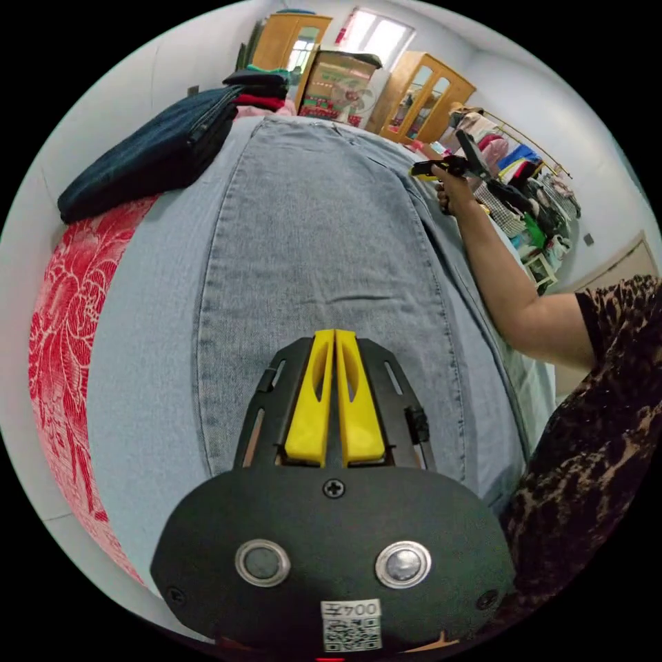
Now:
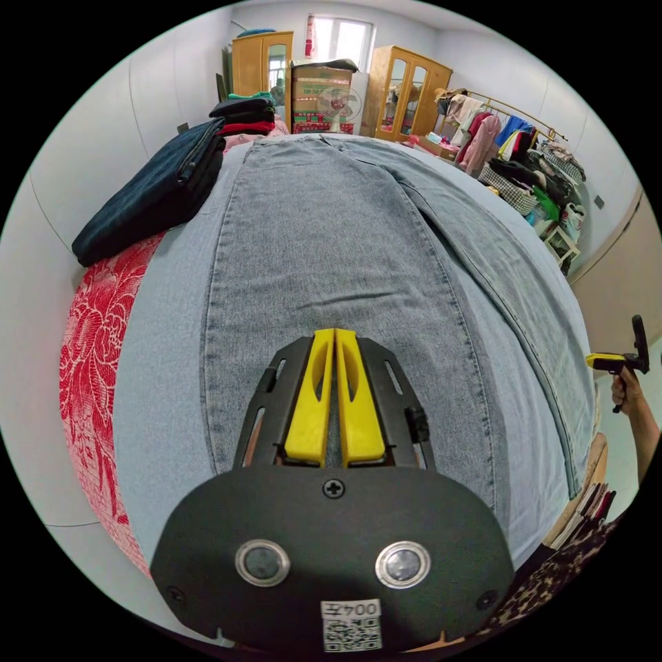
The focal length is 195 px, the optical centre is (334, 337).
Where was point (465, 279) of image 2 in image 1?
[453, 294]
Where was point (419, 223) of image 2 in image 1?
[420, 233]
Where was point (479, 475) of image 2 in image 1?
[453, 471]
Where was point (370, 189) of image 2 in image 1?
[378, 190]
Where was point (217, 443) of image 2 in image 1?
[211, 437]
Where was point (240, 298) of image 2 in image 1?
[240, 281]
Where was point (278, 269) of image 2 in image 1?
[283, 256]
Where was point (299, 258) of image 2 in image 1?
[305, 248]
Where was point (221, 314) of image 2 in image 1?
[218, 295]
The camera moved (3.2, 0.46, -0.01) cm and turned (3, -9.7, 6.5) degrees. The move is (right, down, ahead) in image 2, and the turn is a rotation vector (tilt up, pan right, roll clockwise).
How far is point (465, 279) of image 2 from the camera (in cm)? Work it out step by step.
Match in image 1: (453, 294)
Lens distortion: too large to triangulate
Estimated depth ≈ 22.7 cm
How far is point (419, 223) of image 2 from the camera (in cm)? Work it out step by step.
Match in image 1: (420, 233)
Lens distortion: too large to triangulate
Estimated depth ≈ 24.0 cm
